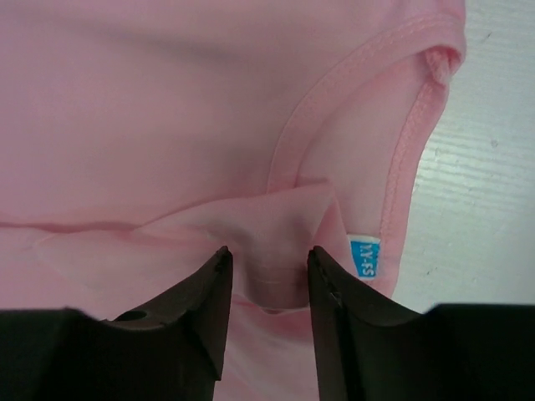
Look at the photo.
Prompt: what's the side-to-side gap from the fingers to the blue size label seen at column 364, row 255
It may not be in the frame, in which case answer null.
Response: Right: 47 mm.

Prompt: Is 71 mm more than the distance from the fingertips to the pink t-shirt seen at column 167, row 109? Write 1 for yes and 0 for no. It may not be in the frame, in which case answer null.
Response: 0

